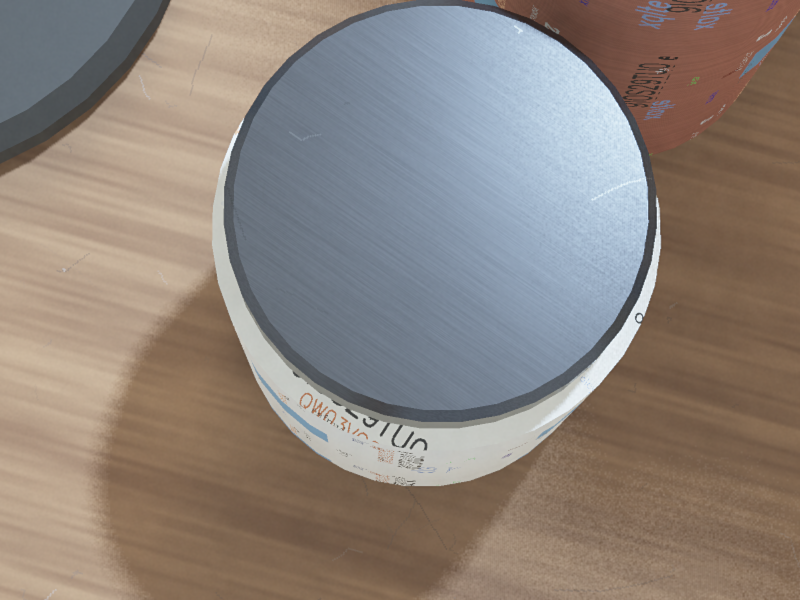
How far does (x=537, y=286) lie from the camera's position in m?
0.339

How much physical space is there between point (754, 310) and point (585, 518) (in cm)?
6.8

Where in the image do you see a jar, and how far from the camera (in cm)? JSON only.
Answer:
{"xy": [434, 238], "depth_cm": 34.0}

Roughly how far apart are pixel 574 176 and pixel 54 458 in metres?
0.169

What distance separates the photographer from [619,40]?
0.368 m

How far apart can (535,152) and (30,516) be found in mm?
173

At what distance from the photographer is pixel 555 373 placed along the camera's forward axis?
1.103ft

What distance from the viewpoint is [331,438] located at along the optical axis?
0.382 metres

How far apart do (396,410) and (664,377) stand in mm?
136

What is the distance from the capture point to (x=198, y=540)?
444 mm

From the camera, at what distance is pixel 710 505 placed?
44.8 centimetres

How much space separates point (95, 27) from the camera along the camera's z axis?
0.448 meters

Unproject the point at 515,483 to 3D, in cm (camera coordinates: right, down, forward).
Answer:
(2.8, 4.5, 44.8)

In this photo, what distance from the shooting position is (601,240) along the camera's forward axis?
34.1cm

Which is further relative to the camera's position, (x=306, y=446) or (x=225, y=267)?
(x=306, y=446)

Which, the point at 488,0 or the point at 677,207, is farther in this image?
the point at 677,207

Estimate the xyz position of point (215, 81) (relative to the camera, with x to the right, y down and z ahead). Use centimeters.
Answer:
(-4.7, -5.6, 46.5)

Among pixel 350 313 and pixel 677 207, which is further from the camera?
pixel 677 207
